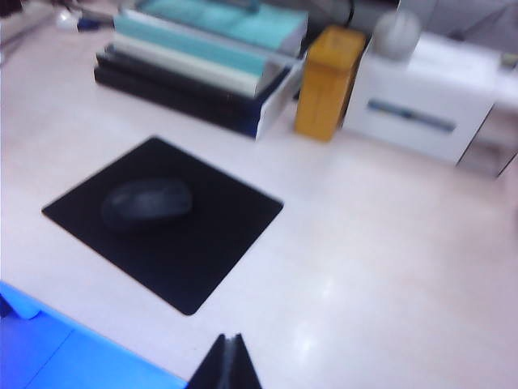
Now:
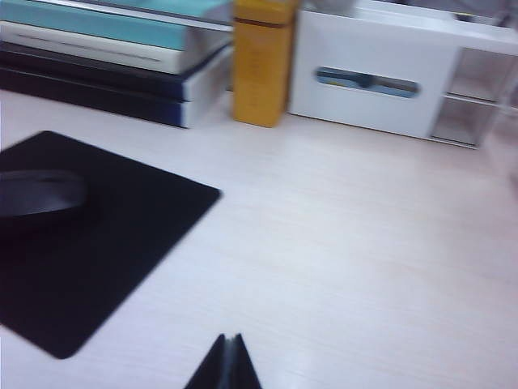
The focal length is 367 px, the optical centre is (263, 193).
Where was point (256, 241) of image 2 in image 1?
[307, 248]
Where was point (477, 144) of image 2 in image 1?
[498, 175]
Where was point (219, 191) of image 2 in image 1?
[282, 204]
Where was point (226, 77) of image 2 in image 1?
[291, 89]
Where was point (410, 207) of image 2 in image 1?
[427, 230]
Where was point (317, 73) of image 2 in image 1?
[370, 104]
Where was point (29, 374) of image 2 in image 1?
[169, 323]
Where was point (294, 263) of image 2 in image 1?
[332, 268]
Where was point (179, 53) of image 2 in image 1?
[257, 79]
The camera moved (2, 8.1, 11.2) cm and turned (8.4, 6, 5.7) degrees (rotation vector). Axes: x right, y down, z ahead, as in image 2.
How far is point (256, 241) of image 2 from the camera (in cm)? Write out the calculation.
Match in image 1: (307, 248)
Lens distortion: small
Corrected for the turn = (307, 248) rotated by (-8.4, -6, -5.7) degrees = (277, 301)
Disparity in y = 301 - 241 = 60 px
Pixels from centre = 301 - 193 = 108 px
Depth = (focal length * move down - pixels from centre * move ahead) / disparity = (367 * 8.1 - 108 * 11.2) / 60 = (2972.7 - 1209.6) / 60 = 1763.1 / 60 = 29.4 cm
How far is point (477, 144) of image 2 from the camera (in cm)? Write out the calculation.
Match in image 1: (498, 175)
Lens distortion: small
Corrected for the turn = (498, 175) rotated by (-8.4, -6, -5.7) degrees = (447, 208)
Disparity in y = 208 - 144 = 64 px
Pixels from centre = 208 - 193 = 15 px
Depth = (focal length * move down - pixels from centre * move ahead) / disparity = (367 * 8.1 - 15 * 11.2) / 64 = (2972.7 - 168) / 64 = 2804.7 / 64 = 43.8 cm
